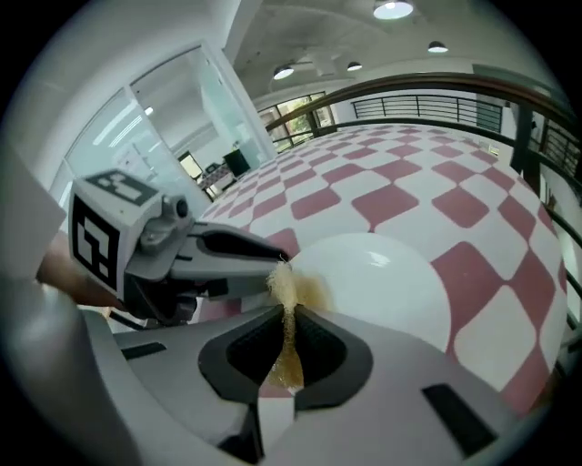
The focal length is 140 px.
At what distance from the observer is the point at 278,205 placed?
282 millimetres

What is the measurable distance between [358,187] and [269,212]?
0.176 metres

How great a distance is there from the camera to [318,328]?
7.4 cm

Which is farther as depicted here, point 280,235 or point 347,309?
point 280,235

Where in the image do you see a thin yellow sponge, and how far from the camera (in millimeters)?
[288, 350], 97 millimeters

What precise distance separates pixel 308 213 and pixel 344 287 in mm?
134

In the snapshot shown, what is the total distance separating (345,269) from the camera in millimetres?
129

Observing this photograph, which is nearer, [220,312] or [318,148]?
[220,312]

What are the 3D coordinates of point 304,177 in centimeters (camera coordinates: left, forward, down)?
(-3.4, 33.1, -15.1)

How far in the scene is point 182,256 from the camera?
0.300ft

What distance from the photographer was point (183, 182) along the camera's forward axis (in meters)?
1.217

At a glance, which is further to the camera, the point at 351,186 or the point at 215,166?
the point at 215,166

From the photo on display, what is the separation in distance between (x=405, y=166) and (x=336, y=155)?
209mm

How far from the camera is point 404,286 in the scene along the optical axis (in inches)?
3.63

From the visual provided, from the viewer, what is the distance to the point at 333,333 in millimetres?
63

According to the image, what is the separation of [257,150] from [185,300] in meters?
1.965

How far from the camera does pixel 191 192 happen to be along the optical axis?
1.303 m

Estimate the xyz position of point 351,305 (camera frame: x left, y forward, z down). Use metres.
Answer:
(-0.052, 0.104, 0.059)
